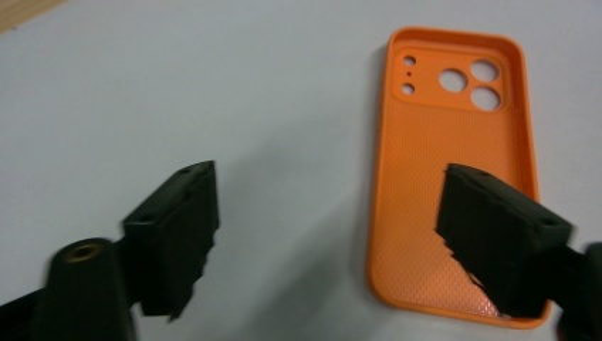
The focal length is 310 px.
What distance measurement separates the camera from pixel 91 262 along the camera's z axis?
61 millimetres

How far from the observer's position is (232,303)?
13.6cm

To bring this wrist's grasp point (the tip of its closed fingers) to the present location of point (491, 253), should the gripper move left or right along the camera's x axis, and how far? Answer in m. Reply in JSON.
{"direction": "right", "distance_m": 0.038}

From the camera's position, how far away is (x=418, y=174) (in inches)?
6.14

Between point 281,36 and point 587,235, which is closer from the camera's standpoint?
point 587,235

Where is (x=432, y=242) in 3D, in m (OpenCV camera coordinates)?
(0.061, 0.033, 0.143)

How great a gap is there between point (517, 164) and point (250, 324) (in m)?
0.151

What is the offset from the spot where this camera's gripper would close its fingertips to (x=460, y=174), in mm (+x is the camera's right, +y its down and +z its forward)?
(37, -7, -24)

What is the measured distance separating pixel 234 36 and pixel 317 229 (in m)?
0.135

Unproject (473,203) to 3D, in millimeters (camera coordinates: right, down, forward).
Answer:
(46, 9, 82)

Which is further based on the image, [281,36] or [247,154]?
[281,36]

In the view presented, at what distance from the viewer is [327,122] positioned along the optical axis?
171mm

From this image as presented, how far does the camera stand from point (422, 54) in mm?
184

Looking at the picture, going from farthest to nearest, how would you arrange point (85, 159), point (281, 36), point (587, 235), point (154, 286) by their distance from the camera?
point (281, 36) → point (85, 159) → point (587, 235) → point (154, 286)

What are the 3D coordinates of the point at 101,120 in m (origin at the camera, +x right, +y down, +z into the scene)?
(-0.114, -0.029, 0.175)

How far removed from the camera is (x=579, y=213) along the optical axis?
0.148 meters

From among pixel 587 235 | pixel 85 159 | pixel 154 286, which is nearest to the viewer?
pixel 154 286

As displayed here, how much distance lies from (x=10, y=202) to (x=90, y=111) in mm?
61

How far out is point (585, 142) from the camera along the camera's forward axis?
0.163m

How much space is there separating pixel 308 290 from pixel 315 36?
0.152 m

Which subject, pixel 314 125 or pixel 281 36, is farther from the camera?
pixel 281 36

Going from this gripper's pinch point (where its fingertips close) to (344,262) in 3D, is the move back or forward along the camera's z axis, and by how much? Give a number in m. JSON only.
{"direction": "forward", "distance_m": 0.028}

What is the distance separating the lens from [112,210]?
0.153m

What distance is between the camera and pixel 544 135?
0.165 metres

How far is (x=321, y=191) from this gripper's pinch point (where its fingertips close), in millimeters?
42

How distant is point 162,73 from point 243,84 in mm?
52

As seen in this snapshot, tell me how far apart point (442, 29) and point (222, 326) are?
0.643ft
